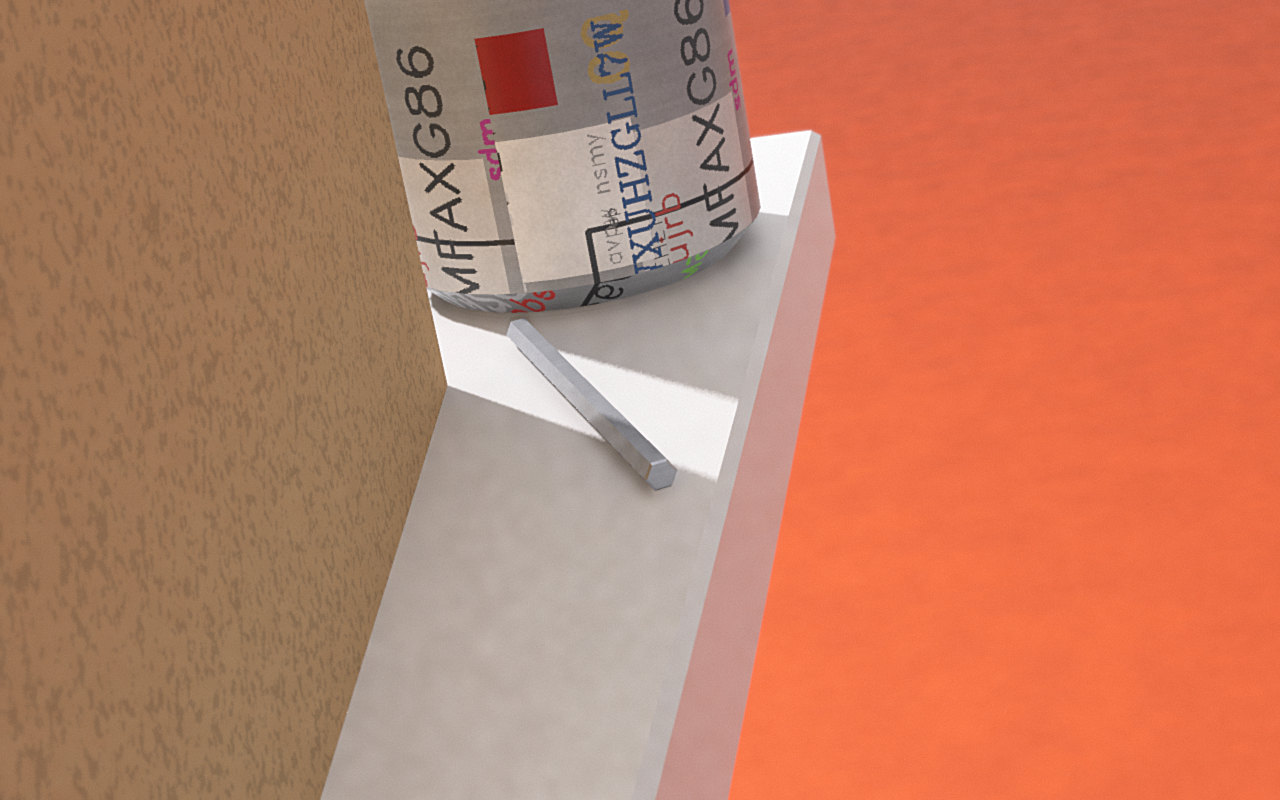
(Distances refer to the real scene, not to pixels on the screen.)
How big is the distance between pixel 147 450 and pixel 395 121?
20.9 cm

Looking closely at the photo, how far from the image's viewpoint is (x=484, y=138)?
390mm

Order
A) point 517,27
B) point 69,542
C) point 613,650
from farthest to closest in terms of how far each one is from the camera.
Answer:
point 517,27 > point 613,650 > point 69,542

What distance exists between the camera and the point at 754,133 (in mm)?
3135

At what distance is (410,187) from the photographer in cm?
40.6

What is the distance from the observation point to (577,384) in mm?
351

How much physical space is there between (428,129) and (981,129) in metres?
2.609

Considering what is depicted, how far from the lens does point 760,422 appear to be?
1.156 ft

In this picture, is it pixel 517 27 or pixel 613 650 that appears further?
pixel 517 27

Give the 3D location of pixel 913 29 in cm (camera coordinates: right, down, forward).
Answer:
(47.8, -64.7, 364.1)

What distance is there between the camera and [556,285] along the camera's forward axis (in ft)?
1.307

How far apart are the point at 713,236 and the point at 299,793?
7.63 inches

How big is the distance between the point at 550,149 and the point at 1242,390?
1623 mm

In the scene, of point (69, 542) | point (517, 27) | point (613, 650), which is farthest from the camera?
point (517, 27)

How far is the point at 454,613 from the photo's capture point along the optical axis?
0.287 m

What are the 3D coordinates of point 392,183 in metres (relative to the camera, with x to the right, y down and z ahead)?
(-0.042, -0.037, 0.352)

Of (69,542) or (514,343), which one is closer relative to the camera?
(69,542)

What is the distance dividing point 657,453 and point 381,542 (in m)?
0.045

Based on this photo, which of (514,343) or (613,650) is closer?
(613,650)

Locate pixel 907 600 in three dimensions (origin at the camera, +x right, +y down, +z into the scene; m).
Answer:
(0.210, 0.157, 1.634)

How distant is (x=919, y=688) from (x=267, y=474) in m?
1.298

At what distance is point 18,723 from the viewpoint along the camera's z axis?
0.161 metres

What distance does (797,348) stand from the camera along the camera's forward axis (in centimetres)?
41.5
